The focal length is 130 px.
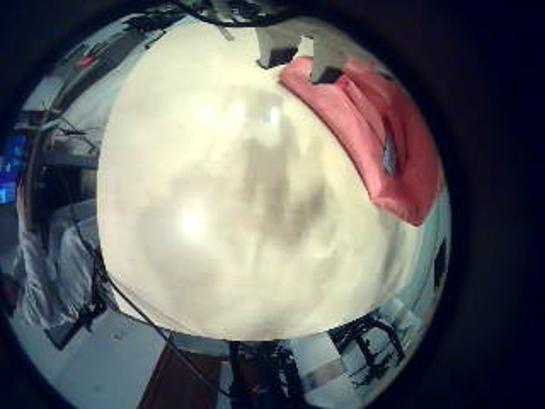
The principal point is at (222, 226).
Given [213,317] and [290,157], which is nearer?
[290,157]

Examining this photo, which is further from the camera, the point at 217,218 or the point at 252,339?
the point at 252,339

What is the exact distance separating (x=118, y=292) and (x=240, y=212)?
24.2cm

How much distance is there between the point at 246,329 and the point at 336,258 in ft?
0.572

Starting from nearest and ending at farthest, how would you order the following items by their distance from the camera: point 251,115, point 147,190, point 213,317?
point 251,115 → point 147,190 → point 213,317

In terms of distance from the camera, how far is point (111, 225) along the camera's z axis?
14.7cm

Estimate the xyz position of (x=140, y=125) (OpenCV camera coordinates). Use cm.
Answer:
(-10.5, -12.9, 11.5)

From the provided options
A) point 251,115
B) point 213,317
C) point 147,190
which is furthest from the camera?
point 213,317

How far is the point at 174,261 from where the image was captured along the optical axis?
0.149 meters

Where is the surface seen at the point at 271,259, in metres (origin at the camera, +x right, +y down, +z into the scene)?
(0.057, 0.039, 0.140)

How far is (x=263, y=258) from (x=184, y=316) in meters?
0.152

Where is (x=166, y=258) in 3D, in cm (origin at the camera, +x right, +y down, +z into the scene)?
(-7.1, 3.9, 14.9)

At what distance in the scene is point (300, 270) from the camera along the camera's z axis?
0.461 ft

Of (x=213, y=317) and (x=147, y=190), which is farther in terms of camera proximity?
(x=213, y=317)

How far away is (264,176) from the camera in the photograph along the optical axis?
12.1 cm

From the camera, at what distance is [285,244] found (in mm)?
135

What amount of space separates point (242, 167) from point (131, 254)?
0.181 m

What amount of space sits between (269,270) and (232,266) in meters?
0.045

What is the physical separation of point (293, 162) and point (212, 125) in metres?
0.096

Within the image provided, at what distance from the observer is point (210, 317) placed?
16.7cm

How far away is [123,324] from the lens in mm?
882

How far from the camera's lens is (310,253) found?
13.5 centimetres

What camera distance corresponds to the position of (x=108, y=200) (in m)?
0.139
